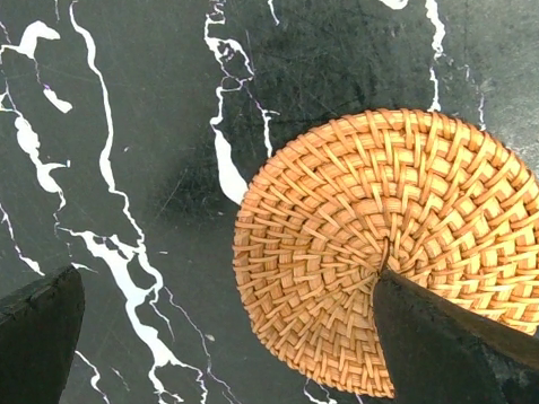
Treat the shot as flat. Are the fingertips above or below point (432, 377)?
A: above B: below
A
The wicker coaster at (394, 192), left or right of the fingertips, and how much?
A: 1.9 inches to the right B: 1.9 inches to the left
A
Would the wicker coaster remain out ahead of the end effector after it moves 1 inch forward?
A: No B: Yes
A
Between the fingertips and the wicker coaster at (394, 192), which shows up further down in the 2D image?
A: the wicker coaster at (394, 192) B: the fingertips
B
